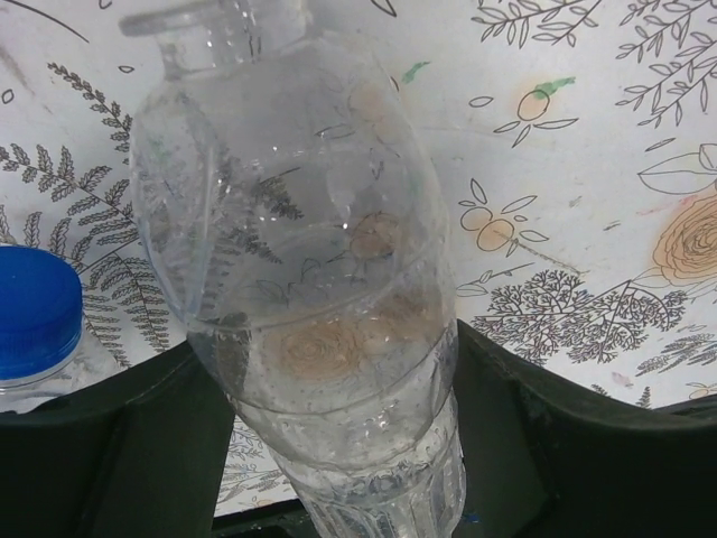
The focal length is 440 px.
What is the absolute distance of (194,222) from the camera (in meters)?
0.12

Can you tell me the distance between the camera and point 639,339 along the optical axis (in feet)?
0.59

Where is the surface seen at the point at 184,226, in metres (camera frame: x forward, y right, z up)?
(0.124, -0.047, 0.013)

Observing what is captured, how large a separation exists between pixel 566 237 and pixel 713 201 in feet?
0.15

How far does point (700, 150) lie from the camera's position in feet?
0.42

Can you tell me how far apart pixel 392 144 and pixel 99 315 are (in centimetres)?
11.8

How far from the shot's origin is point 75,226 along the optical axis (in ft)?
0.43

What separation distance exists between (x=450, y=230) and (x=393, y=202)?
0.03 m

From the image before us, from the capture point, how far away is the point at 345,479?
14.1 cm

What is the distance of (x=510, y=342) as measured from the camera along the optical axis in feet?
0.58

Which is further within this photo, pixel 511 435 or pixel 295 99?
pixel 295 99

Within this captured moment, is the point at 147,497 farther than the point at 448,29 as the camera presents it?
No

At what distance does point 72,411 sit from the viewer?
0.231 feet

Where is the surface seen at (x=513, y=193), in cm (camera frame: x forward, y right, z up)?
(13.3, 5.0, 2.4)

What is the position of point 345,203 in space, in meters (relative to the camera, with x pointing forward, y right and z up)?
(0.121, -0.001, 0.019)

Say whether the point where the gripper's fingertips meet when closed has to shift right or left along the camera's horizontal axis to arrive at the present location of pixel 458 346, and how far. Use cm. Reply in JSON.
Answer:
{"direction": "right", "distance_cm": 3.3}

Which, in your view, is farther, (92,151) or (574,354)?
(574,354)

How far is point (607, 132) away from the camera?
12.2 centimetres

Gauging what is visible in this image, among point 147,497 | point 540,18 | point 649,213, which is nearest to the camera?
point 147,497

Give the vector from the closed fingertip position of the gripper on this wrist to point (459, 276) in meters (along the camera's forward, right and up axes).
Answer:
(0.004, 0.040, 0.017)

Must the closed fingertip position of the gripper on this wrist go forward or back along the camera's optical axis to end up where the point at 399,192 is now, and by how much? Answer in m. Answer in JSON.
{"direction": "back", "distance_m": 0.024}

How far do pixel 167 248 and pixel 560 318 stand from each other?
0.473 ft

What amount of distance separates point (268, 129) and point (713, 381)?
23.0cm

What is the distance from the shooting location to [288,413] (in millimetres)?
121

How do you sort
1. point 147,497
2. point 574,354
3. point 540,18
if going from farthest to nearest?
point 574,354, point 540,18, point 147,497

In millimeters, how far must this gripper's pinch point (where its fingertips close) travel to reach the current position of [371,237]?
37

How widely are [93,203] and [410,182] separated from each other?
0.09m
